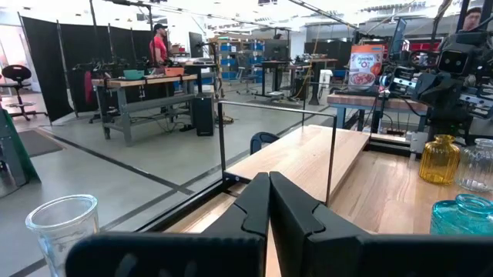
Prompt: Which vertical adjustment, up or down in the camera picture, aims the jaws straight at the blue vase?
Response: Down

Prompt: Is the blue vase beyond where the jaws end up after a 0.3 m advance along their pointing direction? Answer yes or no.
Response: No

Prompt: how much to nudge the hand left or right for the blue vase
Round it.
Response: 0.24 m right

